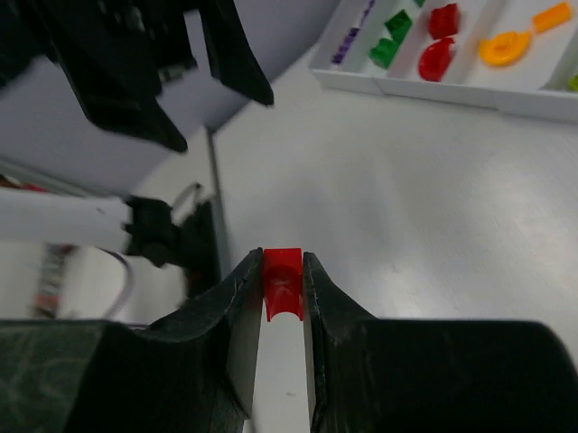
Question: Camera-wise, the surface at (172, 140) or the surface at (337, 87), which is closer?
Answer: surface at (172, 140)

Question: Distance, the surface at (254, 269) to the surface at (278, 209) in cm? Digits only.
Answer: 41.1

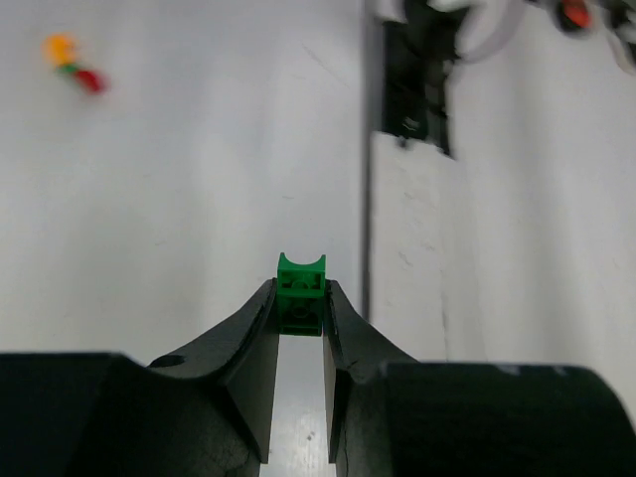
Question: Camera-wise, the surface at (526, 297) or the surface at (613, 131), which is closer?
Answer: surface at (526, 297)

Question: Distance, the surface at (273, 140) to the surface at (572, 75) in cm? Digits only.
Answer: 53.4

